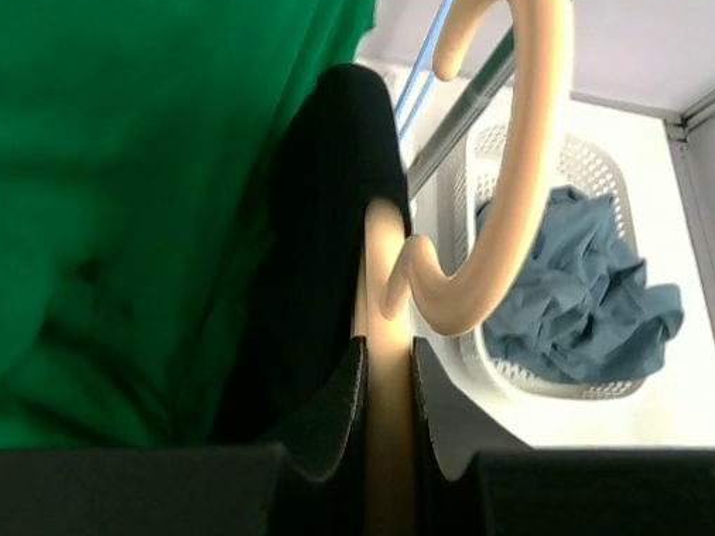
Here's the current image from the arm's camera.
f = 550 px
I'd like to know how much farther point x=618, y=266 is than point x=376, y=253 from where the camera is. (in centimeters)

Approximately 46.7 cm.

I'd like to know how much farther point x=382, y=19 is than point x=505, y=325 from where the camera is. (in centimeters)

Approximately 14.2 cm.

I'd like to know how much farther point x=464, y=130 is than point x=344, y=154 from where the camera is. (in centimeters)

Approximately 30.3 cm.

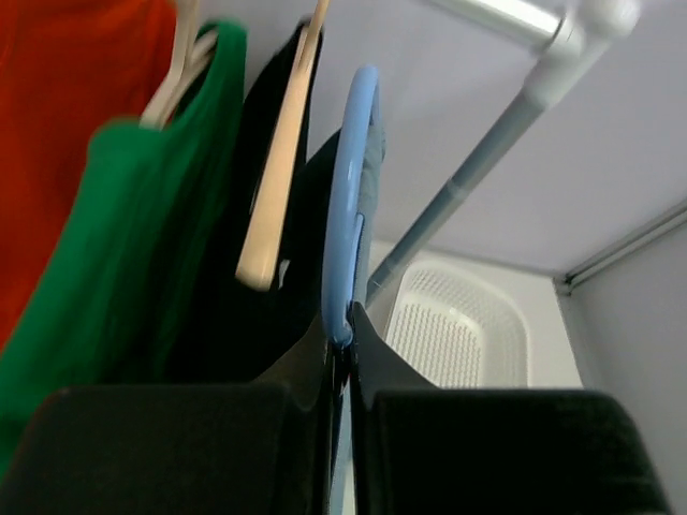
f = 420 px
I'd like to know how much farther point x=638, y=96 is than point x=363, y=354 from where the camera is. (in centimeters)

Approximately 45.4 cm.

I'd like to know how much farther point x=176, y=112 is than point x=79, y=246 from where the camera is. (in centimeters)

Approximately 7.3 cm.

